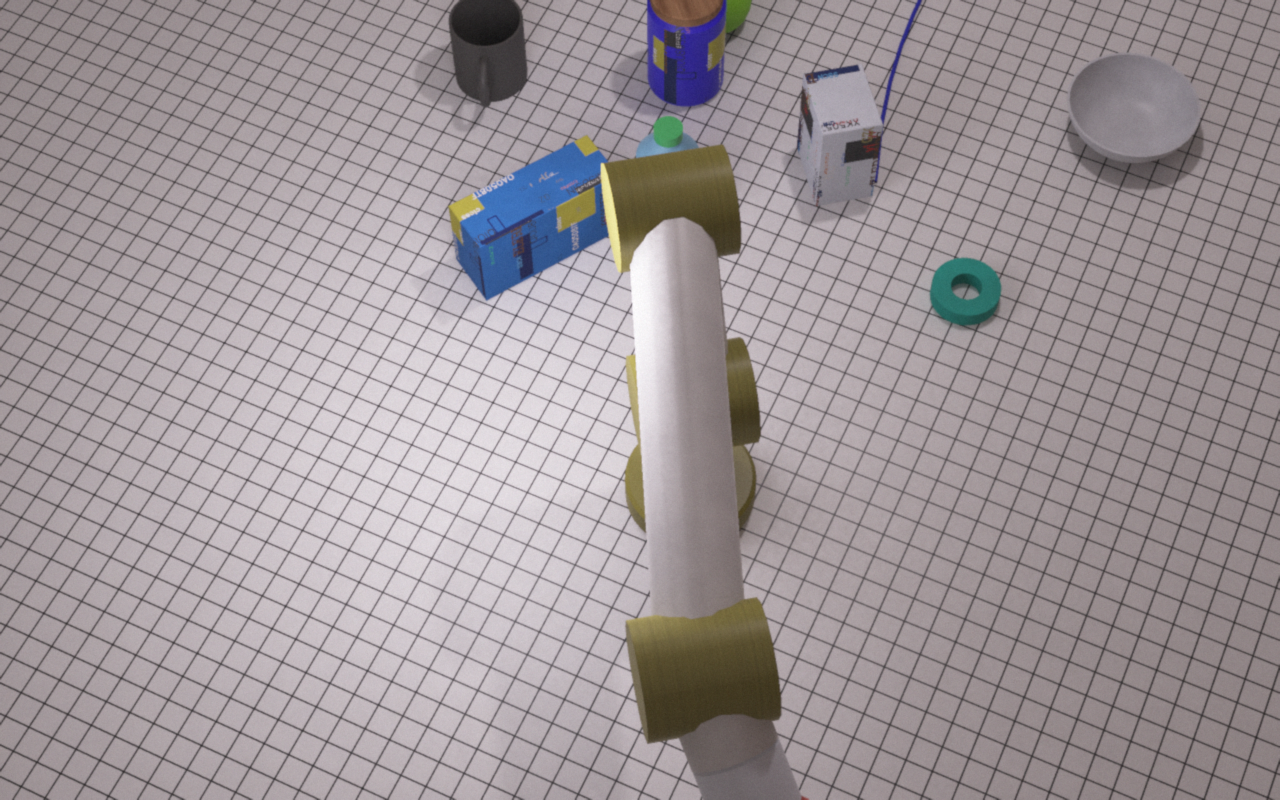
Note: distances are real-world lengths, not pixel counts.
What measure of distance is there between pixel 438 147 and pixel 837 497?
23.39 inches

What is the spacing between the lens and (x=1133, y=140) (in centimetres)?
222.1

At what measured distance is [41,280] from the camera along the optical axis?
214.7 cm

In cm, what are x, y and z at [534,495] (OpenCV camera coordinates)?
(-10.3, 9.3, 201.3)

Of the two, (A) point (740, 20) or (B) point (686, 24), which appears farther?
(A) point (740, 20)

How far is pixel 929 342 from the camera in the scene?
2098 mm

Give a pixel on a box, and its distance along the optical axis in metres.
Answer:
(531, 218), 2.063 metres

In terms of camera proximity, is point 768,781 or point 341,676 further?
point 341,676

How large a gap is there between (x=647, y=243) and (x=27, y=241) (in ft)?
2.580

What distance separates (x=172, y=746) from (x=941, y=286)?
88.2cm

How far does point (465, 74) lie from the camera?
2.235 metres

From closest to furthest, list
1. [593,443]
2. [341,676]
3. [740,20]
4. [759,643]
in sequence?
1. [759,643]
2. [341,676]
3. [593,443]
4. [740,20]

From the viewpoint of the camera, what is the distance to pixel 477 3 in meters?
2.235

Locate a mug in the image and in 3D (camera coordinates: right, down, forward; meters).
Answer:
(491, 63), at (-0.159, -0.360, 2.206)

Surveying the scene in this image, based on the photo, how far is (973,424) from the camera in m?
2.049

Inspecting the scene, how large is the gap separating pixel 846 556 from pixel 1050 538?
0.198 metres

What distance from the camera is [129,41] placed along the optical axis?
231.1cm

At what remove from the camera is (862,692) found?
1905 millimetres

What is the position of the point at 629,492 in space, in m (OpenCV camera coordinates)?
(-0.010, 0.089, 1.976)
